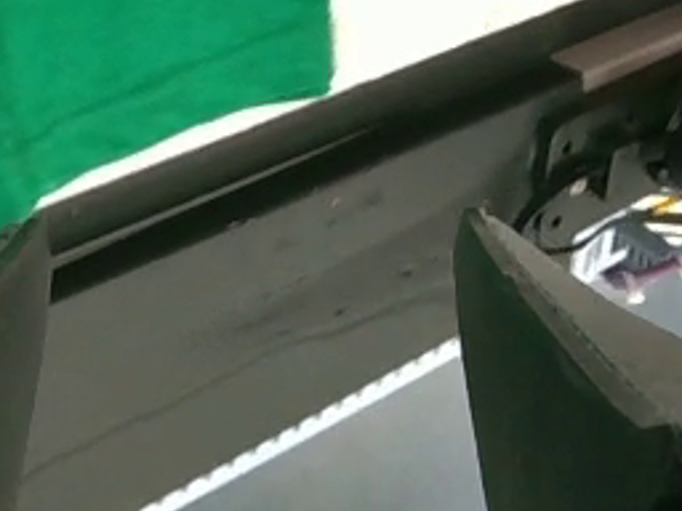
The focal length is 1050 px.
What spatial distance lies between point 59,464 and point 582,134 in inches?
9.92

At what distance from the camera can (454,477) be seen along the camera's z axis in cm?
55.7

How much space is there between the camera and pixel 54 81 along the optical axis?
0.281 m

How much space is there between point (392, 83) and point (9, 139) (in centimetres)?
15.8

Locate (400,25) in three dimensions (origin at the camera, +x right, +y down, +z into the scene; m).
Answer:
(0.021, -0.081, 0.363)

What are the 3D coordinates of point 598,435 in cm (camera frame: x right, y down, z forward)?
(2.1, 1.5, 9.3)

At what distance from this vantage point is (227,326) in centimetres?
38.9

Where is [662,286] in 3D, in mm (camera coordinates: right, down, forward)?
(172, 15, 584)

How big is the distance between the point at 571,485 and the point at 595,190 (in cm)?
39.5

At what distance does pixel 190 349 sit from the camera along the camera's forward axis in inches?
15.06

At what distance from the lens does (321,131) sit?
37.6 cm

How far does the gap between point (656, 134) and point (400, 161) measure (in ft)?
0.489

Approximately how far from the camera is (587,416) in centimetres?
9.5

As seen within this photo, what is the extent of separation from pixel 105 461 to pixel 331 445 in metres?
0.118

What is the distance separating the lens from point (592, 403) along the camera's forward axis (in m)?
0.093

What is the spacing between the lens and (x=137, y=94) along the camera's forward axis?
0.300m

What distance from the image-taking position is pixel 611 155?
0.475 metres
